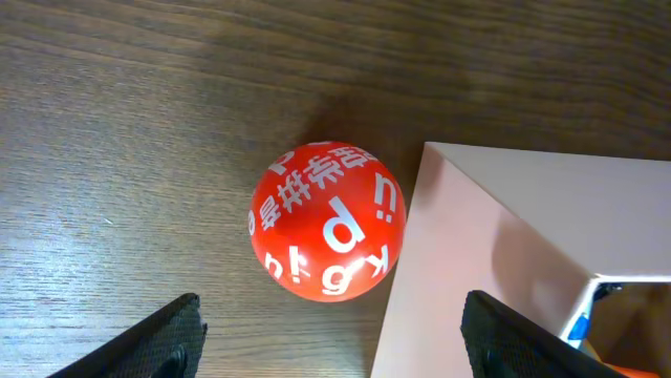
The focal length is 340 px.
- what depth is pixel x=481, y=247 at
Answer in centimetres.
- approx. 11.4 cm
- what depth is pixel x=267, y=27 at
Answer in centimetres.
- approx. 14.0 cm
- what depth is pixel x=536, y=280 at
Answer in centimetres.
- approx. 8.9 cm
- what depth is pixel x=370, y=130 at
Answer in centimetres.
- approx. 16.3 cm
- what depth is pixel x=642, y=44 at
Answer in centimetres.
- approx. 16.0 cm
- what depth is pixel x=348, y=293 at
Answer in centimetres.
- approx. 12.1 cm
